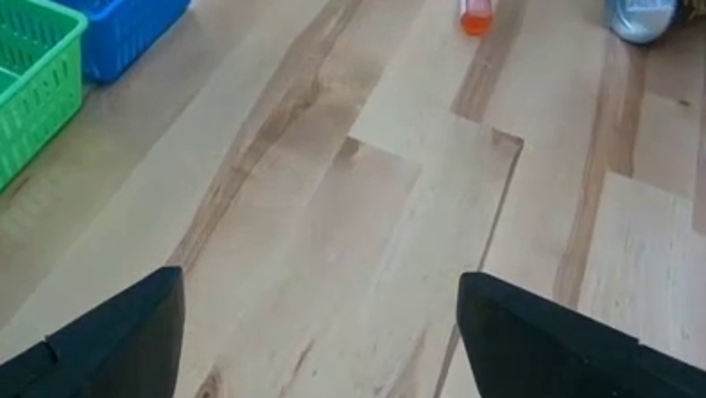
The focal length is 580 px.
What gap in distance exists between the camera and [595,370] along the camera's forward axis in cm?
7.4

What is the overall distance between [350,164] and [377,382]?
0.374 ft

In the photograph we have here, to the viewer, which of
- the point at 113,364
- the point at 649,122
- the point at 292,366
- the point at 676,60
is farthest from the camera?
the point at 676,60

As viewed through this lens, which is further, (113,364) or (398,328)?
(398,328)

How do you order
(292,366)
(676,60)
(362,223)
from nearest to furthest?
(292,366), (362,223), (676,60)

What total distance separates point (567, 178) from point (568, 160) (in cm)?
1.3

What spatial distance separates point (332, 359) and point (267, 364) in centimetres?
2.7

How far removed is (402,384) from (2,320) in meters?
0.171

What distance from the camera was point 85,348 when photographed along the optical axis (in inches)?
2.70

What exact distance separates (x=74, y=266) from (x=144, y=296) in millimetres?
188

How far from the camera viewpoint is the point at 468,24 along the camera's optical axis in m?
0.375

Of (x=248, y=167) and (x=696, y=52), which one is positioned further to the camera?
(x=696, y=52)

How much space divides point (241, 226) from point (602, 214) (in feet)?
0.592

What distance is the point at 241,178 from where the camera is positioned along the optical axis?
291 mm

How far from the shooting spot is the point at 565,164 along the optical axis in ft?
1.069

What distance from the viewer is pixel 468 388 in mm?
246

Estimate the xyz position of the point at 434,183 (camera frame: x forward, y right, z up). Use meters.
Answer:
(0.306, 0.040, 0.008)

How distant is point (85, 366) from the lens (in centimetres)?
6.4

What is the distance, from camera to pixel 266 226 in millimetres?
277

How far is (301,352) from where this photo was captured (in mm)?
244

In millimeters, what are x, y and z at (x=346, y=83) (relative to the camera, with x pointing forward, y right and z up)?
(340, -5, 67)

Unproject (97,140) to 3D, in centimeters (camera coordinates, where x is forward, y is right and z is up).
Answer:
(29.2, -13.6, 3.1)

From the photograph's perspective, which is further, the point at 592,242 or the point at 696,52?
the point at 696,52
